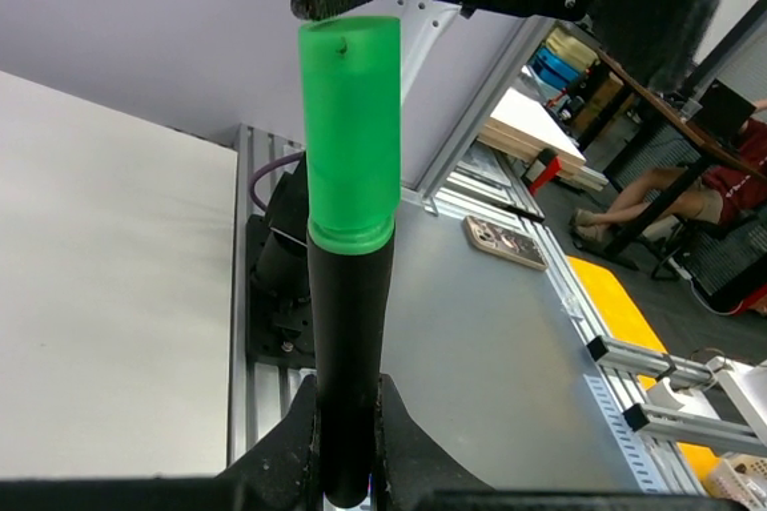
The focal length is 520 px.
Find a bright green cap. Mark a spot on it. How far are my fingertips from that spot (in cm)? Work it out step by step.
Where the fingertips would meet: pixel (348, 387), depth ~ 14.9 cm
Bright green cap: pixel (348, 53), depth ~ 7.4 cm
Ahead = object depth - fingertip depth = 7.4 - 14.9 = -7.5 cm
Right of the fingertips ~ 0.1 cm
Down from the fingertips ~ -5.7 cm
Distance = sqrt(ahead**2 + right**2 + down**2) = sqrt((-7.5)**2 + 0.1**2 + (-5.7)**2) = 9.4 cm
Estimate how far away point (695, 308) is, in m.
3.816
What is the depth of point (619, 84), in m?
3.987
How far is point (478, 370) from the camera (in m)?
0.594
